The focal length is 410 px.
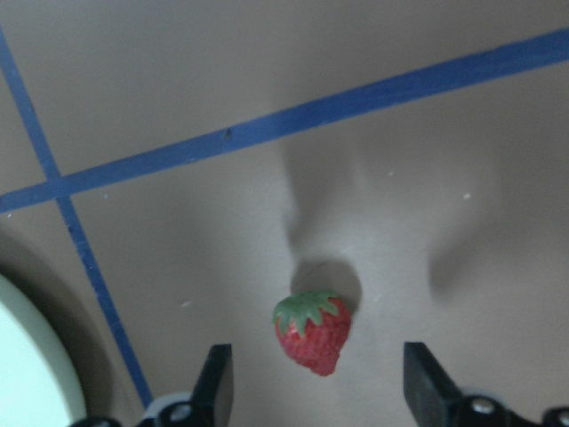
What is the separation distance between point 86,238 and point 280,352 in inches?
4.54

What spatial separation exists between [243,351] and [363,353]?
61mm

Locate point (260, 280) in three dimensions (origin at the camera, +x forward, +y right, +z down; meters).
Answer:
(0.193, -0.012, 0.031)

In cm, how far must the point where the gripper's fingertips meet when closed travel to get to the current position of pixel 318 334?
1.4

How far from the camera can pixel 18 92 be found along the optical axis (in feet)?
0.640

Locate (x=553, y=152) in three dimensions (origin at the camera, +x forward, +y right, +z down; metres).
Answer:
(0.142, 0.092, -0.021)

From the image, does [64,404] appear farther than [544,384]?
Yes

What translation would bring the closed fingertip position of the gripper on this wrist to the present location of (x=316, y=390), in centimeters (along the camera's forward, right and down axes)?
(4.5, 0.3, 3.0)

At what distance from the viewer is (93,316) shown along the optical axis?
0.231m

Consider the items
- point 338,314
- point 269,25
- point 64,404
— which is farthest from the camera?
point 64,404

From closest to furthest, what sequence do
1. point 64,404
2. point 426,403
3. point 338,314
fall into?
point 426,403, point 338,314, point 64,404

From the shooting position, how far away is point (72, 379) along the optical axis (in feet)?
0.738

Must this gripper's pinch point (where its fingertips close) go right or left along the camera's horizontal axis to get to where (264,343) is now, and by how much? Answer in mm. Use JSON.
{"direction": "left", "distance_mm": 23}

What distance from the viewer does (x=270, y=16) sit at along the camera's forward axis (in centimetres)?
15.2

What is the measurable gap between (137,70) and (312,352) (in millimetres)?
140

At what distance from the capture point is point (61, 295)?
0.232 meters

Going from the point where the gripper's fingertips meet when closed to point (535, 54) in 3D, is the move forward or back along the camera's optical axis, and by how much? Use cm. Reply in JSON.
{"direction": "back", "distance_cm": 2.7}

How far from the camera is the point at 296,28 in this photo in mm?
151

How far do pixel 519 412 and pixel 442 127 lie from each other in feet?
0.425

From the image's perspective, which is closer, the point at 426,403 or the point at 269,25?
the point at 426,403

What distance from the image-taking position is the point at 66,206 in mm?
210

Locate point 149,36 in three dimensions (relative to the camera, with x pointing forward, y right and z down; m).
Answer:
(0.167, -0.055, -0.072)

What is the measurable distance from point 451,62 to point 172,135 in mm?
114

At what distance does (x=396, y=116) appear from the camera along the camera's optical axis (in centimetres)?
15.2

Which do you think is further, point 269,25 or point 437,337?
point 437,337

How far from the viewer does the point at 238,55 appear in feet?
0.525

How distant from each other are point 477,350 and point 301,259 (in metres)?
0.084
